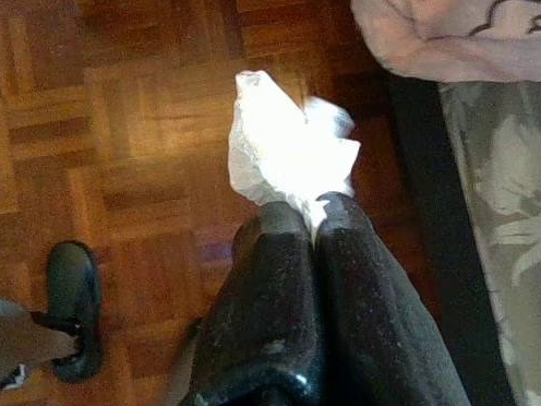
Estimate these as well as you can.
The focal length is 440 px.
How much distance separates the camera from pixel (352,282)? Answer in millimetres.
64
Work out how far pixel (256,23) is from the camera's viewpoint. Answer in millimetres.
705
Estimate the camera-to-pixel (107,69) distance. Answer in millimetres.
699
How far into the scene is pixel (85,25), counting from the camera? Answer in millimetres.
700
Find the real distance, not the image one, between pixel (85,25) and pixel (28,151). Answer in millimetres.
220
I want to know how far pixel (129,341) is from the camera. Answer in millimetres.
685
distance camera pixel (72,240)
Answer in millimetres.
690
